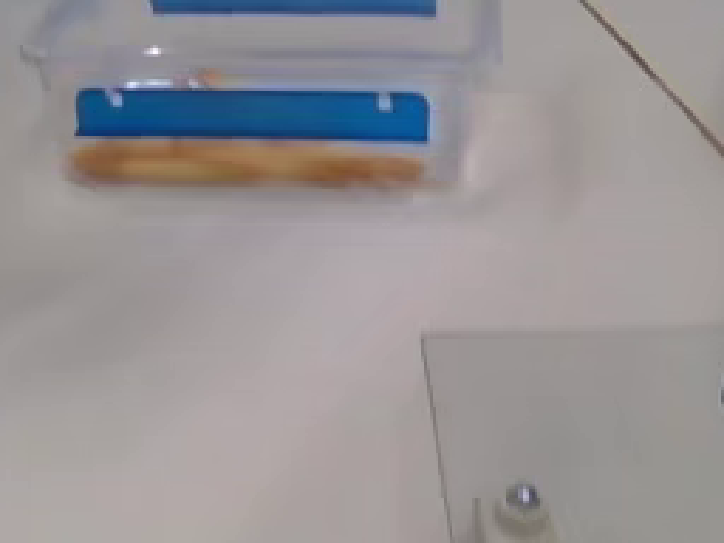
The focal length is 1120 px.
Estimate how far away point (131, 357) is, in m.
0.401
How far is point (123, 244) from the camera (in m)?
0.465
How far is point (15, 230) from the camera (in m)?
0.477
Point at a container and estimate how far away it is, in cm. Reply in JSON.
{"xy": [193, 69], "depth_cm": 45.7}
